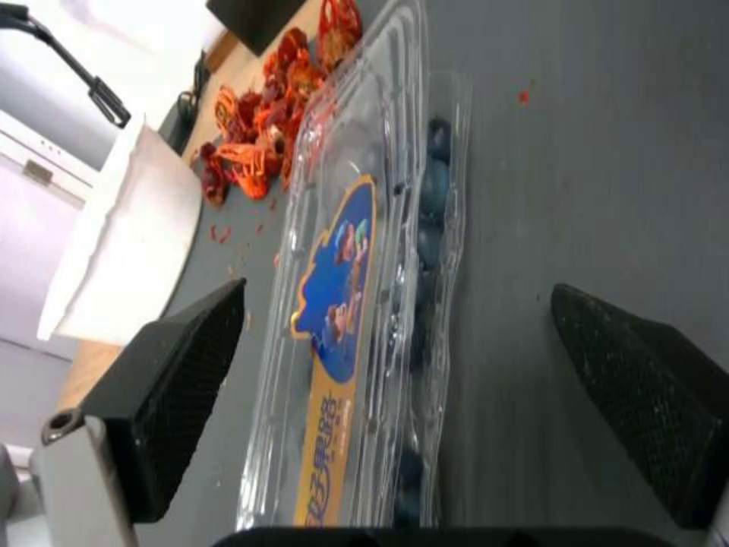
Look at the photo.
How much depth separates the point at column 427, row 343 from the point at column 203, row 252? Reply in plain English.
Approximately 247mm.
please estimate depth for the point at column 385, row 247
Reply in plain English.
Its depth is about 152mm.
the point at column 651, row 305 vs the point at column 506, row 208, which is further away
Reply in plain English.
The point at column 506, row 208 is further.
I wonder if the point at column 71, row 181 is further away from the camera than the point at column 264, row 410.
Yes.
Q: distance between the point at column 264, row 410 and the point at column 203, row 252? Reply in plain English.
My estimate is 229mm.
